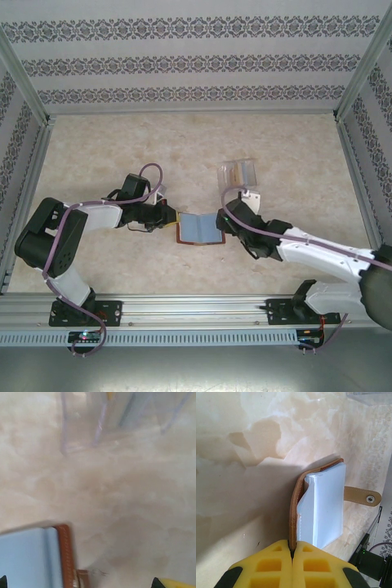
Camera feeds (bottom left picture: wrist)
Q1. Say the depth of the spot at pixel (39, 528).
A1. Looks like 18.6 cm.

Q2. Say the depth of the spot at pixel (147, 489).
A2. Looks like 18.8 cm.

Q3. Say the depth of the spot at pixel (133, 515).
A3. Looks like 18.2 cm.

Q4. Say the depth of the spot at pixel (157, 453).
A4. Looks like 19.7 cm.

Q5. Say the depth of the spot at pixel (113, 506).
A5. Looks like 18.7 cm.

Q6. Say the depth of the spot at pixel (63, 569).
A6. Looks like 17.1 cm.

